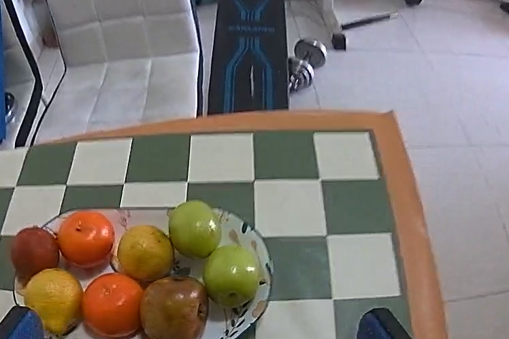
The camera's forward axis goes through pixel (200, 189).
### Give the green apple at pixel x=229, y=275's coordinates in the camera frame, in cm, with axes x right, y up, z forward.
2.7, -7.2, 36.9

